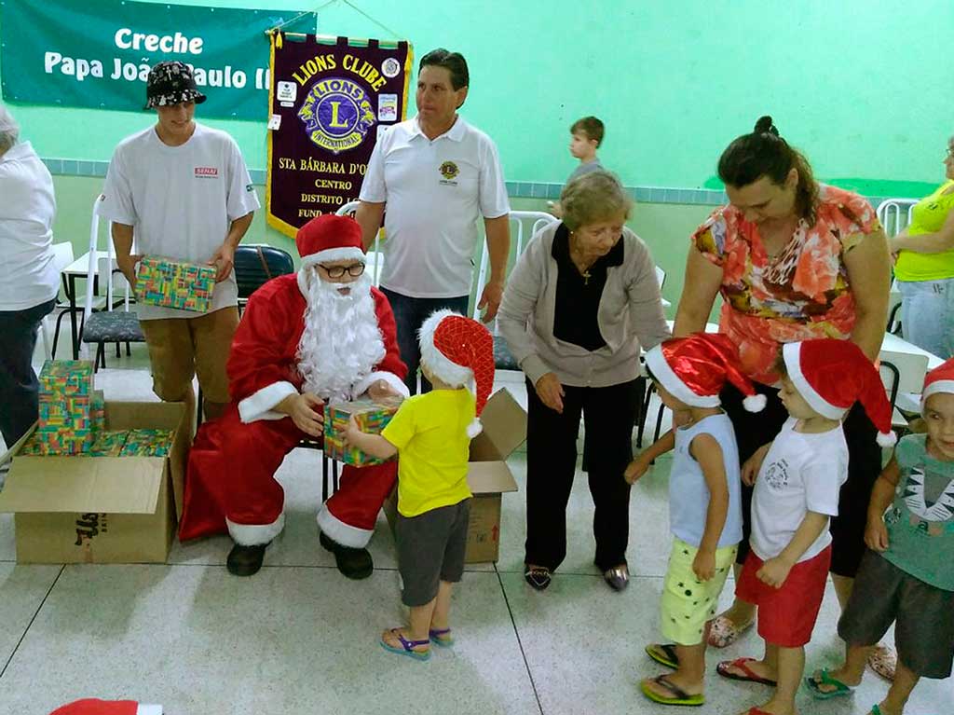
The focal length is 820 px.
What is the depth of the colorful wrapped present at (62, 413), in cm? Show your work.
Edge pixels: (65, 359), (65, 455)
True size ≈ 31.0 cm
Size in the image = 455 - 359 = 96 px
Depth = focal length · true size / size in the image = 820 · 31.0 / 96 = 264.8 cm
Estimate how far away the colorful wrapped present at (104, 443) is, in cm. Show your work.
Edge pixels: (86, 453), (127, 431)
True size ≈ 16.1 cm
Size in the image = √((127 - 86)² + (453 - 431)²) = 47 px
Depth = focal length · true size / size in the image = 820 · 16.1 / 47 = 280.9 cm
